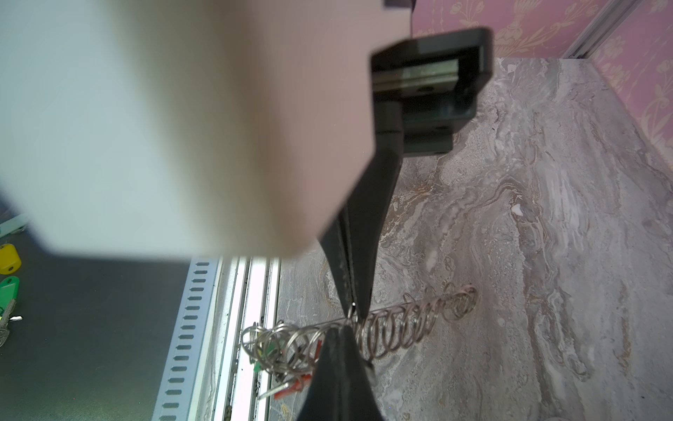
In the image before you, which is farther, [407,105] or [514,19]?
[514,19]

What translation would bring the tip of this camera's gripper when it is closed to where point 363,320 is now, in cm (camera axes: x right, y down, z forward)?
(1.3, 0.2, 2.1)

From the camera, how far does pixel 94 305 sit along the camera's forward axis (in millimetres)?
316

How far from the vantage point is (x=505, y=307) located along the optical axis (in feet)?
1.090

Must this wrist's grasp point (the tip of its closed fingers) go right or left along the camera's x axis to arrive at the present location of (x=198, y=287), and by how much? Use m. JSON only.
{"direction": "left", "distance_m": 0.195}

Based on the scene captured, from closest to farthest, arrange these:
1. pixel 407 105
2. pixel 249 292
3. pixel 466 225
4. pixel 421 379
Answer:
1. pixel 407 105
2. pixel 421 379
3. pixel 249 292
4. pixel 466 225

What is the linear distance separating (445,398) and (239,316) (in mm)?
275

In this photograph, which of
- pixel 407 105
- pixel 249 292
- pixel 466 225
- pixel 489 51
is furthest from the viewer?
pixel 466 225

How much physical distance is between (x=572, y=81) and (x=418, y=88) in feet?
2.360

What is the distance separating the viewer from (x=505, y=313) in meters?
0.329

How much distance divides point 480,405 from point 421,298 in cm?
12.5

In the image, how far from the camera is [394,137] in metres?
0.079

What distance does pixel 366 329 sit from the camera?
0.116m

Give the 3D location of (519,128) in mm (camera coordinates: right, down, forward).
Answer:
(364, -141, 474)

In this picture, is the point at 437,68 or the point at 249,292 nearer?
the point at 437,68

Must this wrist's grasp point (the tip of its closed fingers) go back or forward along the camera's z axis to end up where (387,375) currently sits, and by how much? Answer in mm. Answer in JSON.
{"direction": "forward", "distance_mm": 200}

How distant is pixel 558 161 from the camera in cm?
44.3

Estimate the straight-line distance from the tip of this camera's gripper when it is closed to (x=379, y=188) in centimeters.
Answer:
5.9

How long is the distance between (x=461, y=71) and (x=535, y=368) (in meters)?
0.388

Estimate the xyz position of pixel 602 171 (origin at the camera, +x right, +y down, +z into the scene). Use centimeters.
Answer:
(48.7, -5.7, 43.6)

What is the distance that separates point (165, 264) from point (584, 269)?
2.044 ft

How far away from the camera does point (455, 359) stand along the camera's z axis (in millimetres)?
304

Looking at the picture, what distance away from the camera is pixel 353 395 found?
6.2 centimetres

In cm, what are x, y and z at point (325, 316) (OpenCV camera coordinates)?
(-1.7, 14.2, 32.1)

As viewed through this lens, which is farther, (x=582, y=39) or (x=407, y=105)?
(x=582, y=39)

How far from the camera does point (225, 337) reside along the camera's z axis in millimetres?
305

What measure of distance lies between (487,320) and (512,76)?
1.687 ft
